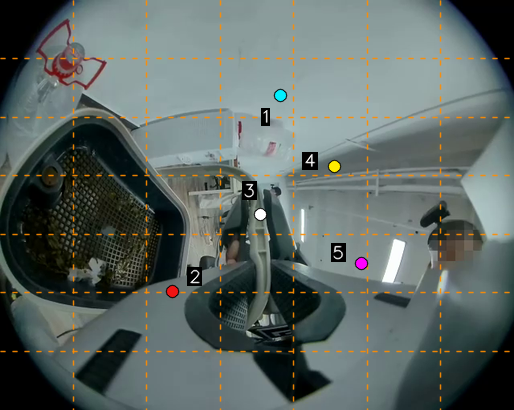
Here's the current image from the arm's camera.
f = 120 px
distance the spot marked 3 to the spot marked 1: 801mm.
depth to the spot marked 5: 2069mm.
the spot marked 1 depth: 564mm.
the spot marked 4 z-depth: 2275mm.
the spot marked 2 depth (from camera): 55mm.
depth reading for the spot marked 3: 116mm.
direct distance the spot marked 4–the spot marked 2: 2916mm.
